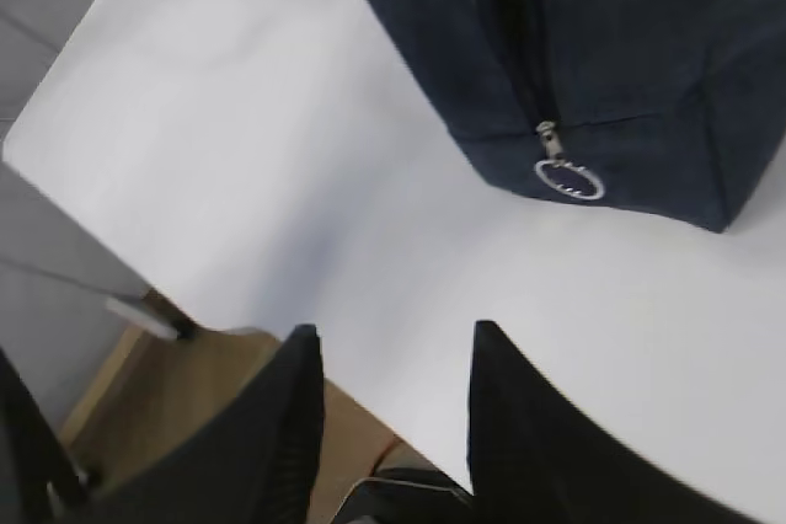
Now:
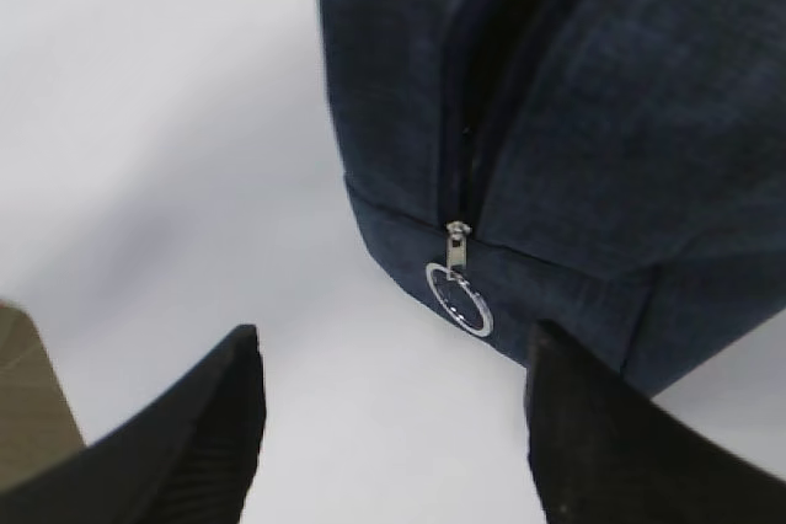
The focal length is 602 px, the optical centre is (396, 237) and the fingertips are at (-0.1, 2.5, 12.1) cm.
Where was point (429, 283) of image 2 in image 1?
[542, 179]
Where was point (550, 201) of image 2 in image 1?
[597, 77]
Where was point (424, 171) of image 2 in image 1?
[504, 97]
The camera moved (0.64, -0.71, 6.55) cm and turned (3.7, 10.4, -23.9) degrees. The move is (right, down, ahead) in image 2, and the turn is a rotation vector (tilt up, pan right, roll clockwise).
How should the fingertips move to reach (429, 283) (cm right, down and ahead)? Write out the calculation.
Same point in image 1: (542, 179)
Lens distortion: small
Corrected for the turn = (542, 179) rotated by (-3.7, -10.4, 23.9) degrees = (436, 258)
Parallax in y = 258 − 283 = -25 px
Pixels from centre = 258 − 237 = 21 px
Depth = (focal length × move down − pixels from centre × move ahead) / parallax = (602 × (-0.71) − 21 × 6.55) / (-25) = (-427.42 − 137.55) / (-25) = -564.97 / (-25) = 22.6 cm
Right of the camera = (x − centre x) × depth / focal length = (429 − 396) × 22.6 / 602 = 1.2 cm
Down from the camera = (y − centre y) × depth / focal length = (283 − 237) × 22.6 / 602 = 1.7 cm
From the fingertips = (right, down, depth) − fingertips = (1.2, 1.7, 22.6) − (-0.1, 2.5, 12.1) = (1.3, -0.8, 10.5) cm
Would closing now pinch that exact spot? no
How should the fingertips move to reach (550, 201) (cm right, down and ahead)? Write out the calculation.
Same point in image 1: (597, 77)
Lens distortion: small, but the point shifts too little to triangulate reliably
Estimated depth ≈ 14.2 cm
Right of the camera = (x − centre x) × depth / focal length = (550 − 396) × 14.2 / 602 = 3.6 cm
Down from the camera = (y − centre y) × depth / focal length = (201 − 237) × 14.2 / 602 = -0.8 cm
From the fingertips = (right, down, depth) − fingertips = (3.6, -0.8, 14.2) − (-0.1, 2.5, 12.1) = (3.7, -3.3, 2.1) cm
Would closing now pinch that exact spot? no
